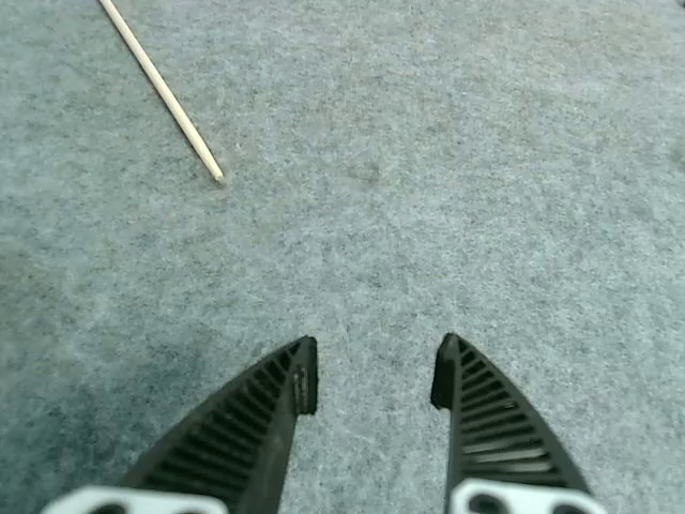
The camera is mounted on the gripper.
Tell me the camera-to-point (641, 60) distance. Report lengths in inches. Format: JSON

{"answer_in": 13.7}

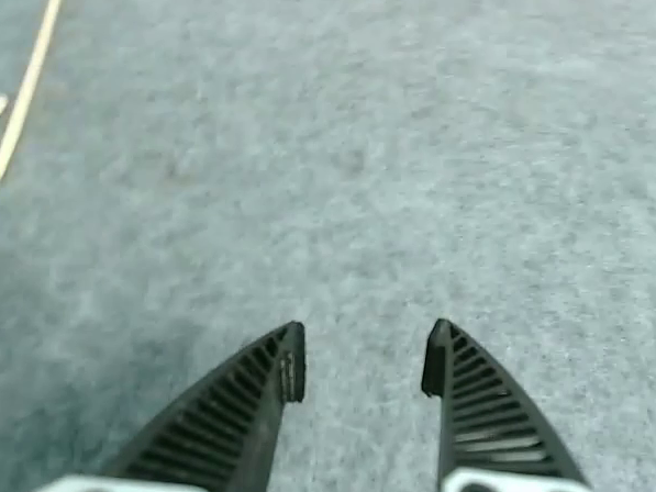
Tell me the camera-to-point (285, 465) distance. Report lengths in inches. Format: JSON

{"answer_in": 6.3}

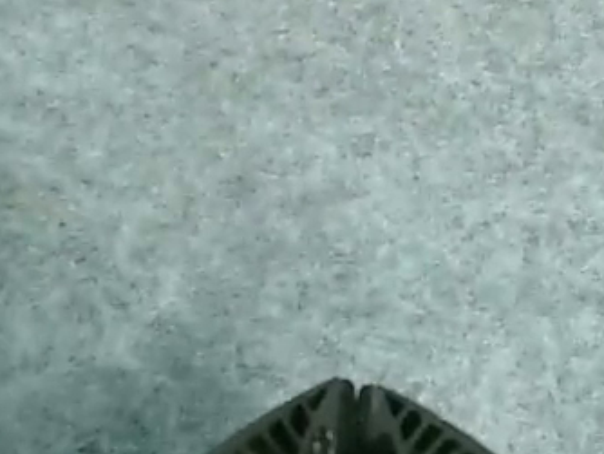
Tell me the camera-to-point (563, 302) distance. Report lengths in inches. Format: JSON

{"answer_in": 7.6}

